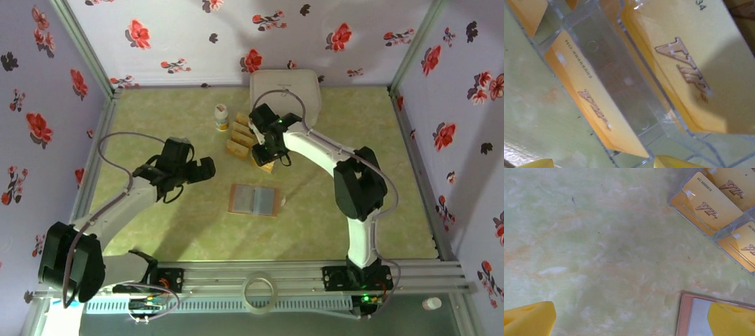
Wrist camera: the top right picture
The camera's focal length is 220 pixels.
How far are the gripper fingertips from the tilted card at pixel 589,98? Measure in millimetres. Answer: 53
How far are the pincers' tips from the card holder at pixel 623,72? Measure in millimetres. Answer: 87
